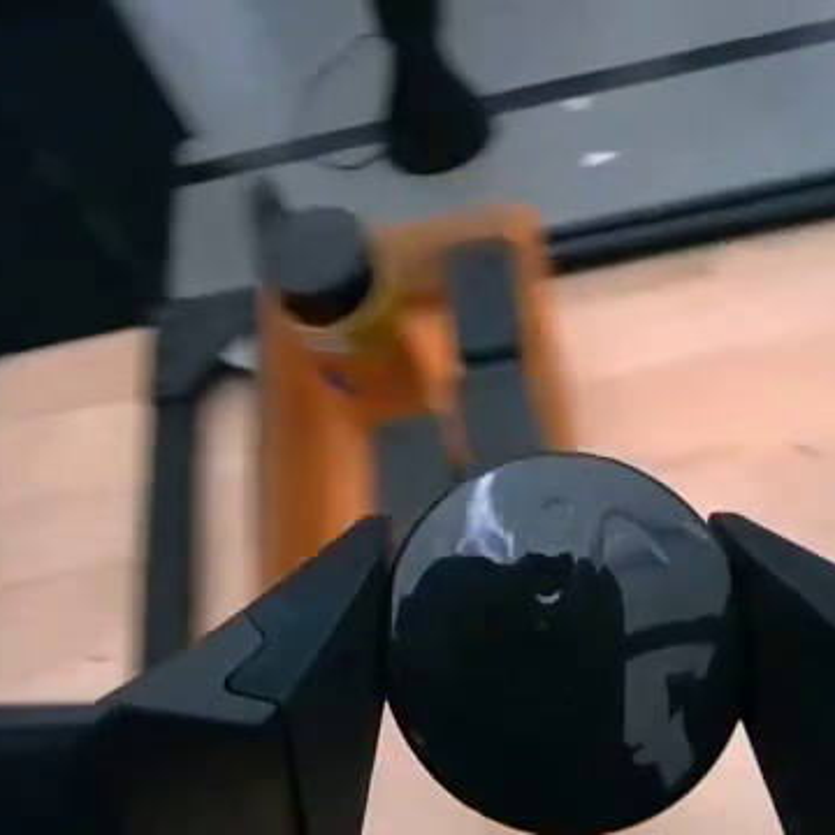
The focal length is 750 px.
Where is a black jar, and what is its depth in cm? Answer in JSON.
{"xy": [560, 608], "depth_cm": 8.7}
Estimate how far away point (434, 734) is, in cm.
8.6
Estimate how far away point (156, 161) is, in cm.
152.1
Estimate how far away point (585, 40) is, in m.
1.706
